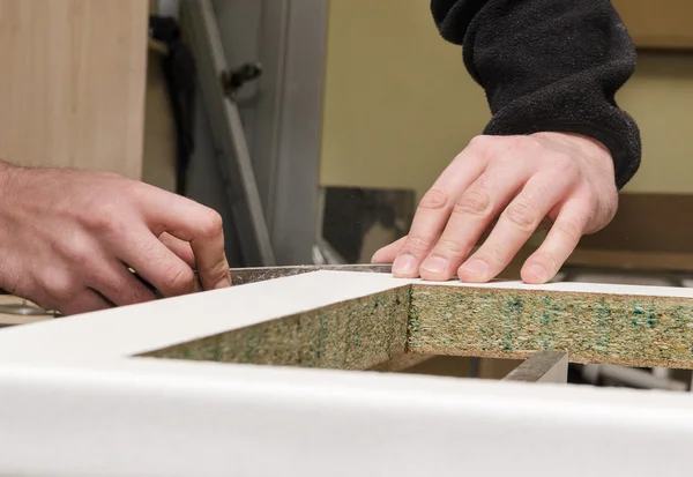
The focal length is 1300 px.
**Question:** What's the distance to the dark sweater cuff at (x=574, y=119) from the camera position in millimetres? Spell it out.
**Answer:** Eight hundred thirty-five millimetres

